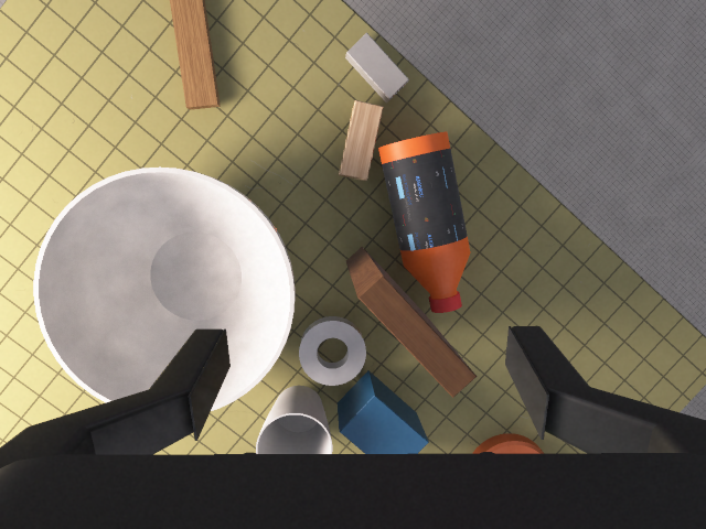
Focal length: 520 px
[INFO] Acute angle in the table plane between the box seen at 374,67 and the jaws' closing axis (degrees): 47
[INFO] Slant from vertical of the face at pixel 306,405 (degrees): 5
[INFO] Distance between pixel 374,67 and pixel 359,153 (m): 0.081
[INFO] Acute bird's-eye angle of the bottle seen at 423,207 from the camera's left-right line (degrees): 77
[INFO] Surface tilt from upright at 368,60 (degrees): 90
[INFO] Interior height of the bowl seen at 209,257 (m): 0.100
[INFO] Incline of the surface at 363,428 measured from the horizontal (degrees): 0
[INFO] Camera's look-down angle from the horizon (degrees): 81
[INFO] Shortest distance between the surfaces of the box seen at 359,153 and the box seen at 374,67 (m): 0.011
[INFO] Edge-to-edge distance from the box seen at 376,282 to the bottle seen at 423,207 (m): 0.007
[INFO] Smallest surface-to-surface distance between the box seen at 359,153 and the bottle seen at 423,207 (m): 0.004
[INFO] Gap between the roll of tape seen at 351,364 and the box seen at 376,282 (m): 0.038
